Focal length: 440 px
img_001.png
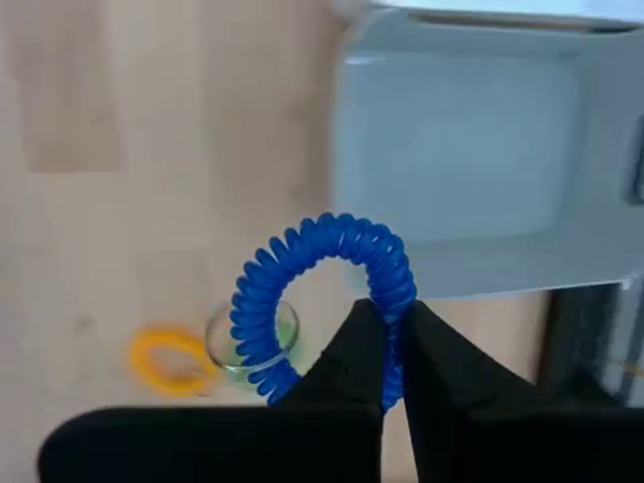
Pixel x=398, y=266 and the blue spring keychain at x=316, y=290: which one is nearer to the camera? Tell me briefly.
pixel x=398, y=266
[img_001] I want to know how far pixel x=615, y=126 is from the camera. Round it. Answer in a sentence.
It's 10 inches away.
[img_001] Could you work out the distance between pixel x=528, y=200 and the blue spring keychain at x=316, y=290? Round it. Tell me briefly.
approx 7 inches
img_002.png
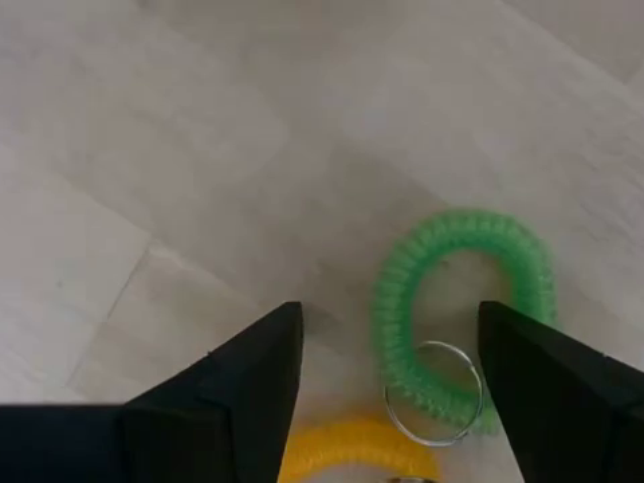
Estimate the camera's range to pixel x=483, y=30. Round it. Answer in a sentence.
That's 4 inches.
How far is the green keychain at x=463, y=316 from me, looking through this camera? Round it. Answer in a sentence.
It's roughly 4 inches from the lens.
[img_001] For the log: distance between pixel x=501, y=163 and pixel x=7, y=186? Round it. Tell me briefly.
About 12 inches.
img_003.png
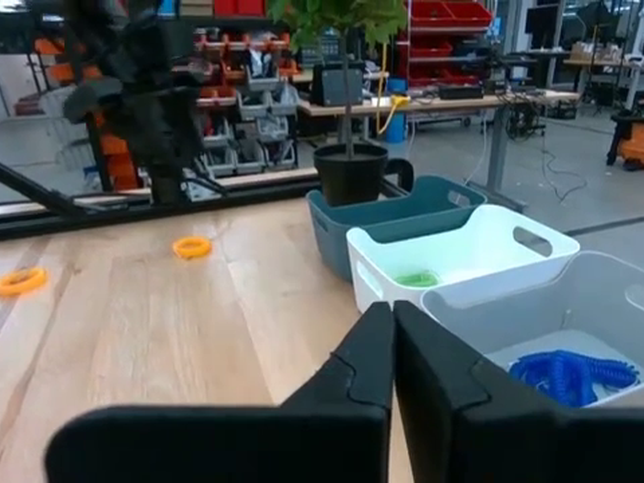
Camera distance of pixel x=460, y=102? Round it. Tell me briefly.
Roughly 97 inches.
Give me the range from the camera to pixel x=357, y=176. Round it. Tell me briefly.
Roughly 25 inches.
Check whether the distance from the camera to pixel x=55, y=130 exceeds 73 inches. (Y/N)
Y
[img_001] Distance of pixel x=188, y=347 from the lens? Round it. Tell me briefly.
Close to 12 inches.
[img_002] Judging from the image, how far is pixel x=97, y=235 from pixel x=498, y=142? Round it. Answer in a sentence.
I'd say 4 inches.
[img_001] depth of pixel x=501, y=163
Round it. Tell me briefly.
Estimated at 12 inches.
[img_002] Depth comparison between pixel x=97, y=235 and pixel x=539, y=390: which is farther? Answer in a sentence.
Pixel x=97, y=235 is more distant.
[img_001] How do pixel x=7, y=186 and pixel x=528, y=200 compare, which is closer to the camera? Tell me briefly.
Pixel x=7, y=186, I think.
